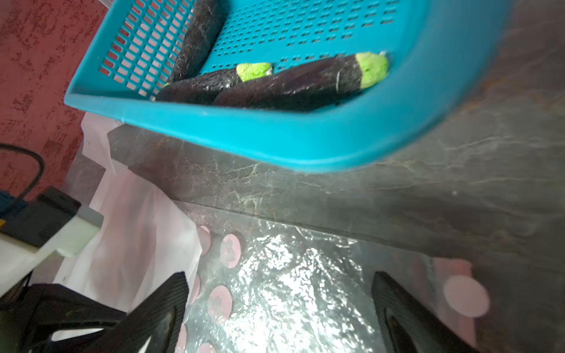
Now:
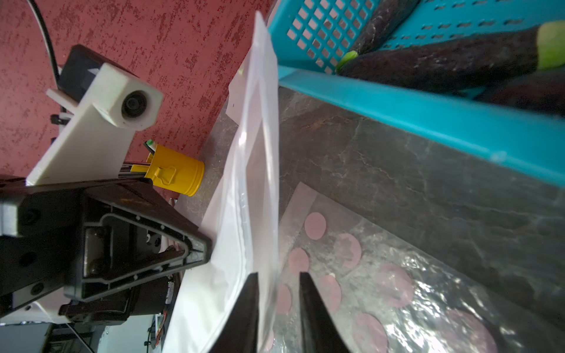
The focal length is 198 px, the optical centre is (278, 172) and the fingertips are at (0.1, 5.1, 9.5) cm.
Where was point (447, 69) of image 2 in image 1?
[205, 91]
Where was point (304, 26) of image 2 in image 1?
[118, 65]
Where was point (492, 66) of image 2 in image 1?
[222, 87]
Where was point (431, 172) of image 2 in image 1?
[218, 157]
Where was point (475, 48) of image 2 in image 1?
[214, 77]
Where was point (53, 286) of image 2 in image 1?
out of view
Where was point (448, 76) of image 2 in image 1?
[206, 95]
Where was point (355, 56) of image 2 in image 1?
[165, 86]
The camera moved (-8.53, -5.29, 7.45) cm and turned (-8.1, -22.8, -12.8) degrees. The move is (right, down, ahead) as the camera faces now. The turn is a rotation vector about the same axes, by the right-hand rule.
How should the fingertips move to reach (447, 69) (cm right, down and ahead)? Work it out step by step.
Match in image 1: (205, 91)
Lens distortion: small
Corrected for the turn = (205, 91) rotated by (8.1, 22.8, 12.8) degrees = (307, 55)
Shift in x = 307 - 447 = -140 px
Pixels from centre = 307 - 278 = 29 px
Depth = (focal length × move right - pixels from centre × move ahead) / shift = (198 × (-8.53) - 29 × 7.45) / (-140) = (-1688.94 - 216.05) / (-140) = -1904.99 / (-140) = 13.6 cm
Right of the camera ≈ 11.6 cm
Down from the camera ≈ -6.6 cm
Offset = (right, down, depth) - fingertips = (11.6, -6.6, 13.6) - (0.1, 5.1, 9.5) = (11.5, -11.7, 4.1) cm
Is that point where the fingertips would close? no
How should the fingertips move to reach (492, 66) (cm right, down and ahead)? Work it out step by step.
Match in image 1: (222, 87)
Lens distortion: small
Corrected for the turn = (222, 87) rotated by (8.1, 22.8, 12.8) degrees = (325, 51)
Shift in x = 325 - 492 = -167 px
Pixels from centre = 325 - 278 = 47 px
Depth = (focal length × move right - pixels from centre × move ahead) / shift = (198 × (-8.53) - 47 × 7.45) / (-167) = (-1688.94 - 350.15) / (-167) = -2039.09 / (-167) = 12.2 cm
Right of the camera ≈ 13.2 cm
Down from the camera ≈ -6.1 cm
Offset = (right, down, depth) - fingertips = (13.2, -6.1, 12.2) - (0.1, 5.1, 9.5) = (13.1, -11.2, 2.7) cm
Is that point where the fingertips would close? no
